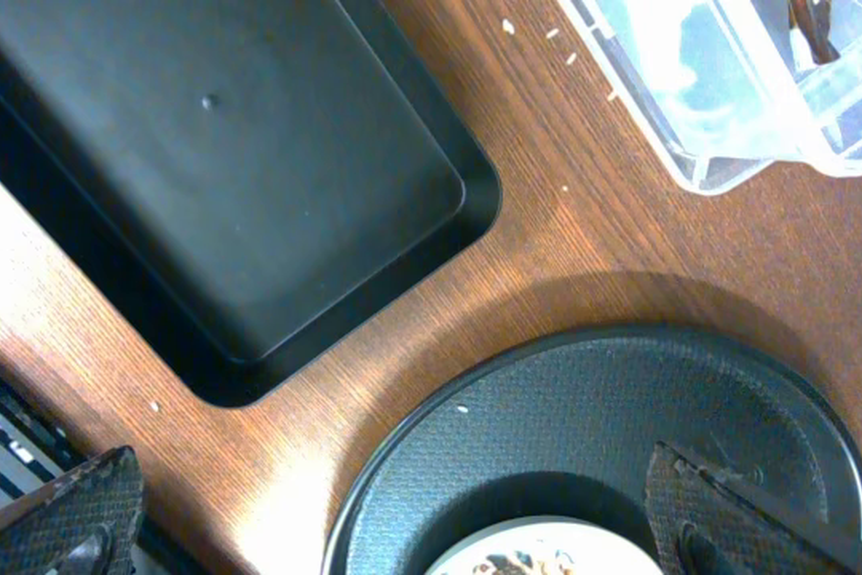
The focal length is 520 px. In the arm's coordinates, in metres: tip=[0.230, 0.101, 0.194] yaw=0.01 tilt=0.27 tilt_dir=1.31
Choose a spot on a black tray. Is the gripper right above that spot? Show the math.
Black tray: pixel (225, 138)
Spot straight below the gripper: (370, 278)
Gap right in the image ~ -0.078 m
Gap up in the image ~ 0.077 m
Image right, in the arm's axes = (cos(yaw), sin(yaw)) = (cos(0.01), sin(0.01)) = (1.000, 0.010)
Image up, in the arm's axes = (-sin(yaw), cos(yaw)) = (-0.010, 1.000)
Move = gap right * image right + gap up * image up = -0.078 * (1.000, 0.010) + 0.077 * (-0.010, 1.000) = (-0.079, 0.076) m
New position = tip + move = (0.230, 0.101) + (-0.079, 0.076) = (0.151, 0.177) m
Distance to move = sqrt((-0.079)**2 + 0.076**2) = 0.110 m
Lined up (within 0.02 m)? 0.110 >= 0.02, so no
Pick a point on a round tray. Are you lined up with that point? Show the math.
Round tray: pixel (522, 444)
Spot straight below the gripper: (370, 278)
Gap right in the image ~ 0.097 m
Gap up in the image ~ -0.107 m
Image right, in the arm's axes = (cos(yaw), sin(yaw)) = (cos(0.01), sin(0.01)) = (1.000, 0.010)
Image up, in the arm's axes = (-sin(yaw), cos(yaw)) = (-0.010, 1.000)
Move = gap right * image right + gap up * image up = 0.097 * (1.000, 0.010) + (-0.107) * (-0.010, 1.000) = (0.098, -0.106) m
New position = tip + move = (0.230, 0.101) + (0.098, -0.106) = (0.328, -0.005) m
Distance to move = sqrt(0.098**2 + (-0.106)**2) = 0.144 m
Lined up (within 0.02 m)? 0.144 >= 0.02, so no
